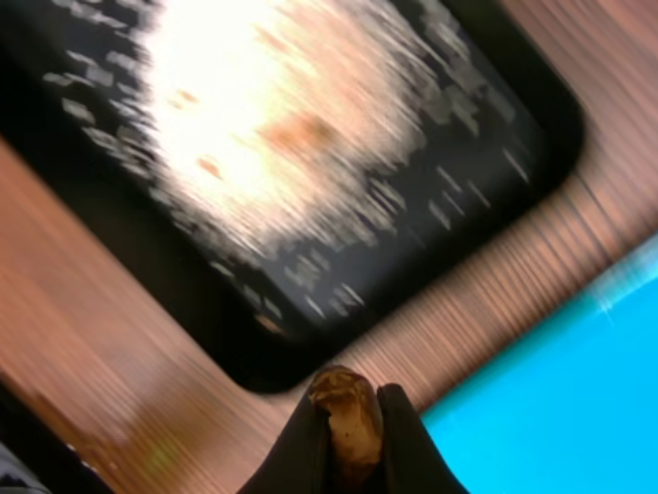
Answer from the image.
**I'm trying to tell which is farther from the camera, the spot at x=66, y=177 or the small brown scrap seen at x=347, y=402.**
spot at x=66, y=177

